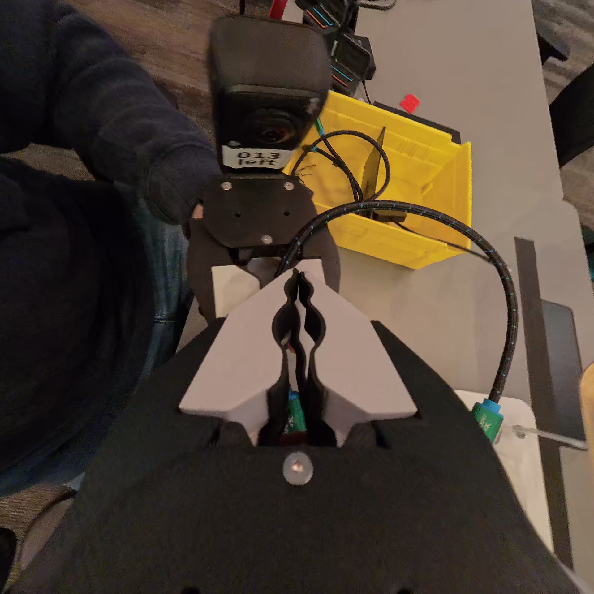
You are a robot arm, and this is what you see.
The yellow bin at (418, 180) appears at a camera distance of 48.9cm.
The depth at the spot at (402, 82) is 60.7cm.
Measured from the camera, the spot at (295, 238) is 15.5cm away.
The depth at the green plug at (295, 414) is 14.2cm.
Looking at the grey table at (450, 305) and the spot at (306, 209), the camera sits closer to the spot at (306, 209).
Between the spot at (558, 410) and the spot at (582, 50), the one that comes first in depth is the spot at (558, 410).
